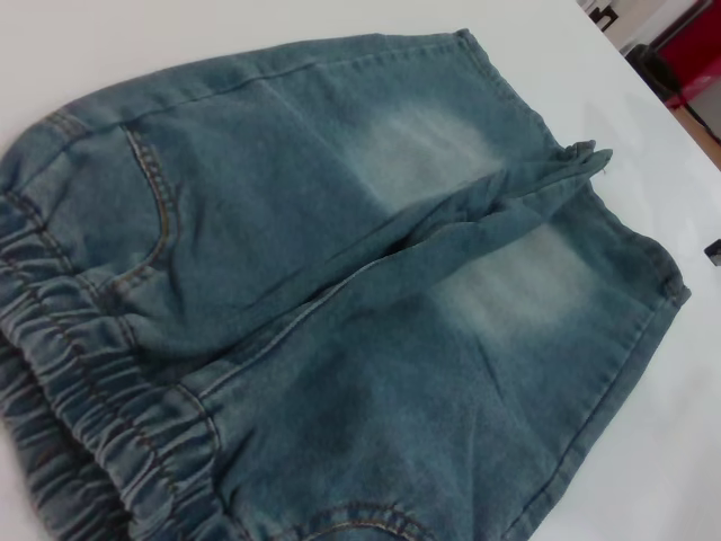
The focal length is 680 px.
Prompt: Locate the waistband with one point.
Response: (79,384)

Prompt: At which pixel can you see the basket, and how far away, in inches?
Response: The camera can't see the basket from here.

Prompt: Which of pixel (283,425) and pixel (460,222) is at the front, depth-wise?
Response: Looking at pixel (283,425) and pixel (460,222), what sits nearer the lens is pixel (283,425).

Prompt: How far away does the shorts @ (339,283) sit from the point where this was shot?
Response: The distance between the lens and the shorts @ (339,283) is 13.5 in.

